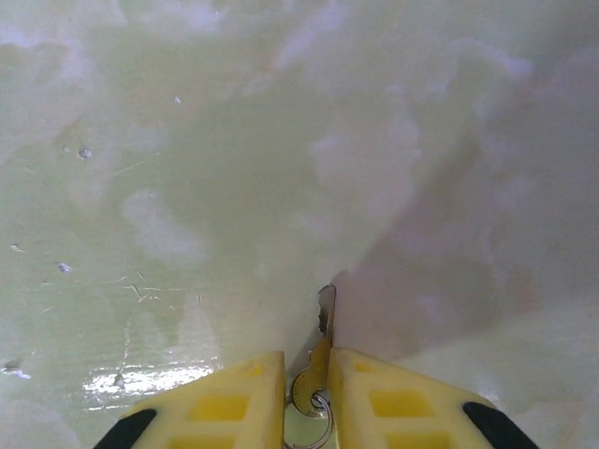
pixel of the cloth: no cloth in view
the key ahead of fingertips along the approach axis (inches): 0.2
